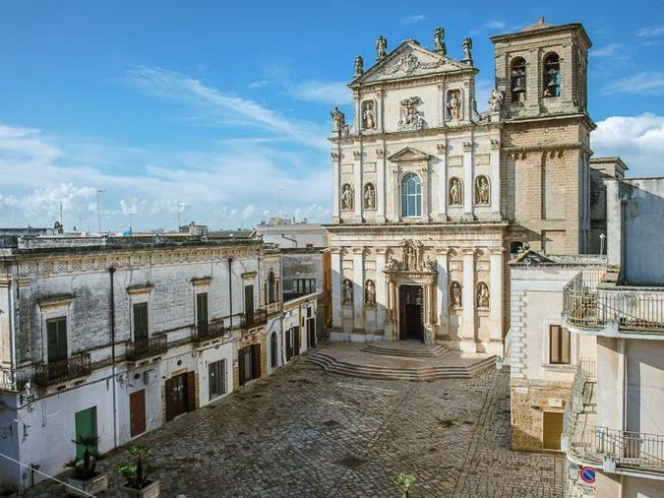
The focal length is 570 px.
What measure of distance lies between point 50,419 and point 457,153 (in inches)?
959

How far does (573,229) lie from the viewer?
3024 centimetres

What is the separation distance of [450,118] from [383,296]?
439 inches

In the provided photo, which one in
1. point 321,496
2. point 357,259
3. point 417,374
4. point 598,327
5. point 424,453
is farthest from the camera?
point 357,259

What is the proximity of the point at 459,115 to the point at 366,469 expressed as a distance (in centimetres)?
2141

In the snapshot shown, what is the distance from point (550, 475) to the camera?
57.3 ft

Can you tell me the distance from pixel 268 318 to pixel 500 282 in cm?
1282

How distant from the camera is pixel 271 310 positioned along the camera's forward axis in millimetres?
30226

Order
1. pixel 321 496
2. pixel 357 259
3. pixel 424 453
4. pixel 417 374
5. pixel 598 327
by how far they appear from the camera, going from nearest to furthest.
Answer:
pixel 598 327 → pixel 321 496 → pixel 424 453 → pixel 417 374 → pixel 357 259

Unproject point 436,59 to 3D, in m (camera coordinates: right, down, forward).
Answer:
(5.98, -10.86, 32.92)

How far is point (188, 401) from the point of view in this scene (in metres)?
24.2

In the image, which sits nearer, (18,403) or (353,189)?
(18,403)

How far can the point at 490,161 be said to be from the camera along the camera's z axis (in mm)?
31914

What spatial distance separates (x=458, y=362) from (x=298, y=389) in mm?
8787

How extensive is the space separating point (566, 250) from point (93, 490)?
2474 cm

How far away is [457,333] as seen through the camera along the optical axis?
3289 cm

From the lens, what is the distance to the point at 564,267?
18254 mm

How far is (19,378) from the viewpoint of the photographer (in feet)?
56.3

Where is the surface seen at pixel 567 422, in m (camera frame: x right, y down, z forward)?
(5.04, 3.72, 12.32)

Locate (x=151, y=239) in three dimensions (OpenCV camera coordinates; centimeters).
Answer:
(-750, -39, 2390)

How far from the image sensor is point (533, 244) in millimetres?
31310

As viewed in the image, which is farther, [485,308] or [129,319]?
[485,308]

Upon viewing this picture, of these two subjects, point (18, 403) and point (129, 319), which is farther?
point (129, 319)
